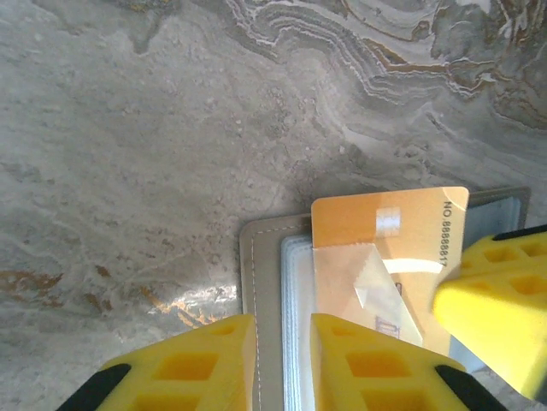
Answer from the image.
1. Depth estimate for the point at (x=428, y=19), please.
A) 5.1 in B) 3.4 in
A) 5.1 in
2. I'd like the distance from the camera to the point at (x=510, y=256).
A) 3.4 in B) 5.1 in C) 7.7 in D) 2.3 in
B) 5.1 in
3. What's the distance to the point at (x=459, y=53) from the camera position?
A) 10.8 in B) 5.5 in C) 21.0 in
B) 5.5 in
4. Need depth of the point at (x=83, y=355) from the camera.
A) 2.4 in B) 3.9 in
B) 3.9 in
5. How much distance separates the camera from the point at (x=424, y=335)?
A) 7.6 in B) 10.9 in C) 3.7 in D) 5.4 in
D) 5.4 in
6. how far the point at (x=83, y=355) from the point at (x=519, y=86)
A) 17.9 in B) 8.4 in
B) 8.4 in
